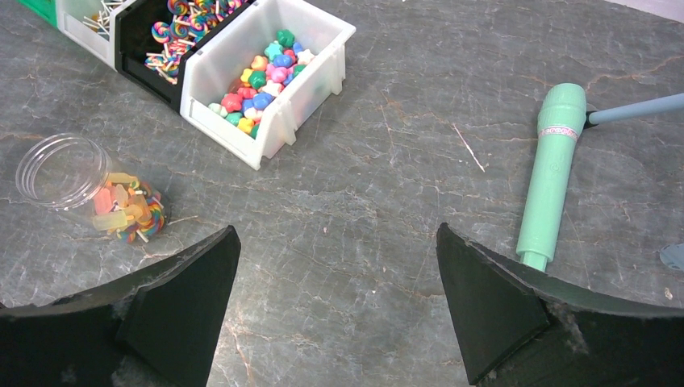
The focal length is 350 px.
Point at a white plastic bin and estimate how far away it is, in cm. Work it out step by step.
Position in the image: (214, 66)
Edge pixels: (222, 30), (312, 111)
Size in the image = √((312 − 222)² + (111 − 30)²) = 121 px
Actual size ≈ 13.0 cm
Depth = focal length × actual size ÷ size in the image = 350 × 13.0 ÷ 121 = 37.6 cm
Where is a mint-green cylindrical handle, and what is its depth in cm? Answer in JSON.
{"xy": [561, 120], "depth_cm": 36.2}
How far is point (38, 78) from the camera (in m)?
0.469
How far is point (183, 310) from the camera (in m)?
0.097
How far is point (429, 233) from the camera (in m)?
0.359
